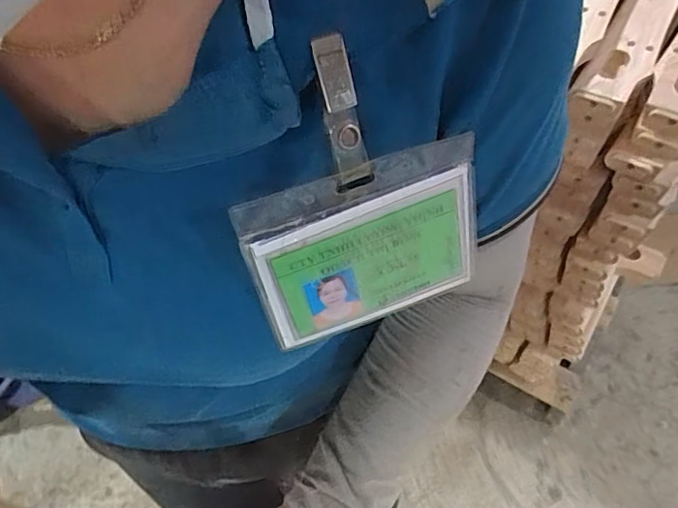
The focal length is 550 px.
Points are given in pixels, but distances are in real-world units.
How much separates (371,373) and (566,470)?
1048mm

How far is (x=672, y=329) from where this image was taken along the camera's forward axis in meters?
1.42

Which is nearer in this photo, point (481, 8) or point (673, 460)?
point (481, 8)

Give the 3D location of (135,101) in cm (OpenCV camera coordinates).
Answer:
(-7.9, -5.9, 21.3)

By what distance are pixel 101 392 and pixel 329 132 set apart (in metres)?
0.23

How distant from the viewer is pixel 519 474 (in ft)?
3.97

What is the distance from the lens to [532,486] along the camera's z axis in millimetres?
1194

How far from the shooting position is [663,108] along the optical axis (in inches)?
25.98

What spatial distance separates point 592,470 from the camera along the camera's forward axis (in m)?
1.22

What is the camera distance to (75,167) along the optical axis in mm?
211

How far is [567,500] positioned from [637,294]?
1.934ft

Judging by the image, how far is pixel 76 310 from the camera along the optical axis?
0.24 metres

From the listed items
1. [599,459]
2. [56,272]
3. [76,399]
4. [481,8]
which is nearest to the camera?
[481,8]

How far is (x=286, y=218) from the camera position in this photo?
0.705 feet

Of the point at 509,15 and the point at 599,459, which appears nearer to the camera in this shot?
the point at 509,15

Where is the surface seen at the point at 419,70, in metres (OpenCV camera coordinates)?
(0.029, -0.065, 0.196)

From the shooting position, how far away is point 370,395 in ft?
1.16

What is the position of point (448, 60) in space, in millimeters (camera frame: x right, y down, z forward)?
(39, -68, 195)

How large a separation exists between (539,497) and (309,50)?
4.061 ft

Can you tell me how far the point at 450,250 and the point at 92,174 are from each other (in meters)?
0.15

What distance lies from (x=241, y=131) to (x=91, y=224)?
0.253ft

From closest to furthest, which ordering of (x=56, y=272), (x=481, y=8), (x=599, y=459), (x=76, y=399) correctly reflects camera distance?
(x=481, y=8)
(x=56, y=272)
(x=76, y=399)
(x=599, y=459)

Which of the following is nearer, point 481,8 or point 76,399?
point 481,8
